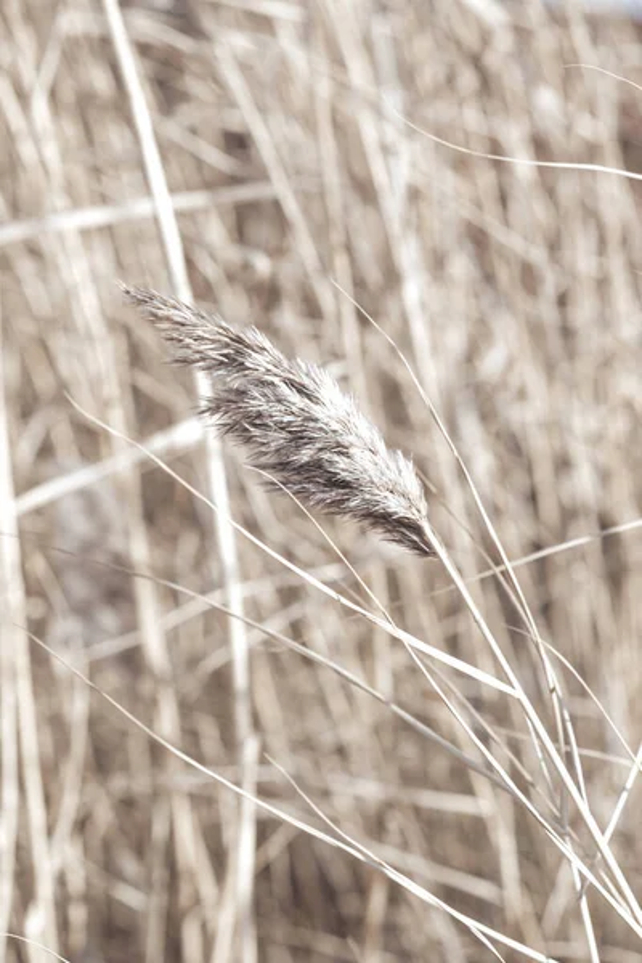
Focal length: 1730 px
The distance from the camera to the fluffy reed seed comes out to 30 in.
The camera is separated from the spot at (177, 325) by 30 in.
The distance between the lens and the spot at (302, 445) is 30 in.
